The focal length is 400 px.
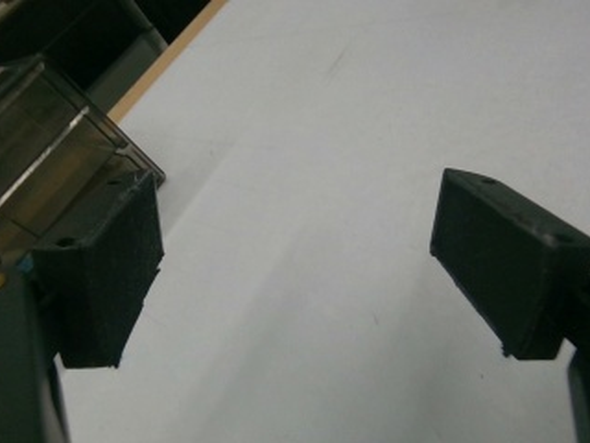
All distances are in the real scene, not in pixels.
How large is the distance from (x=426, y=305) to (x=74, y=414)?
6.85 inches

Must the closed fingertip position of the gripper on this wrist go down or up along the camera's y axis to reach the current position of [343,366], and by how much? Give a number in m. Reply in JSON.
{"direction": "down", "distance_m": 0.058}

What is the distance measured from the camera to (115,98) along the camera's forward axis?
1.555 m

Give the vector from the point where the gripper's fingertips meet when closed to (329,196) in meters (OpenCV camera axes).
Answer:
(0.017, -0.008, 0.095)

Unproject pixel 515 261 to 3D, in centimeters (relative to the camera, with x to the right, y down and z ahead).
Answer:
(4.4, 0.8, 8.2)

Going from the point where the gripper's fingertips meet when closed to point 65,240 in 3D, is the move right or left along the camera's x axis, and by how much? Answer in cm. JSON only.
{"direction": "left", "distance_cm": 4.3}

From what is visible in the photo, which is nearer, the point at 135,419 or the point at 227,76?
the point at 135,419

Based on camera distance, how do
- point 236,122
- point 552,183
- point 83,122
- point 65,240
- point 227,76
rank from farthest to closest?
point 227,76 > point 236,122 > point 83,122 > point 552,183 > point 65,240

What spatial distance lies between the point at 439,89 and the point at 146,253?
178mm

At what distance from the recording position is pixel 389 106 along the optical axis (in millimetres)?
223

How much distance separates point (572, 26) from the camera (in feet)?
0.653

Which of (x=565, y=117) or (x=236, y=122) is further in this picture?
(x=236, y=122)

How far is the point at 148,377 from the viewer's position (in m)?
0.185

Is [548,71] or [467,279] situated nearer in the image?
[467,279]

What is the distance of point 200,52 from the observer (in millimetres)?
393

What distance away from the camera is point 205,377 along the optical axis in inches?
6.76

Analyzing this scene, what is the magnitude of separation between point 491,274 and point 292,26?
30.5 cm

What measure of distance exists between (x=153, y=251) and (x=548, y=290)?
0.089 m

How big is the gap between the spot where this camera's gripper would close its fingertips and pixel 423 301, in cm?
7.3

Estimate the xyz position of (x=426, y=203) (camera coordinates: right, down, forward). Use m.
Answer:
(0.056, -0.008, 0.175)

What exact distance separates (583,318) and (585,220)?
0.089 metres

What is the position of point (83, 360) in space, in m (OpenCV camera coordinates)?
(-0.041, 0.027, 0.076)

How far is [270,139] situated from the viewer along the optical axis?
253 millimetres

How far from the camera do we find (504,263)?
0.085 m

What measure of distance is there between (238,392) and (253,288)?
0.047 metres

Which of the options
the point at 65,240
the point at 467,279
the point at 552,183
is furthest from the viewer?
the point at 552,183

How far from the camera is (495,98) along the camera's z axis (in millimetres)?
193
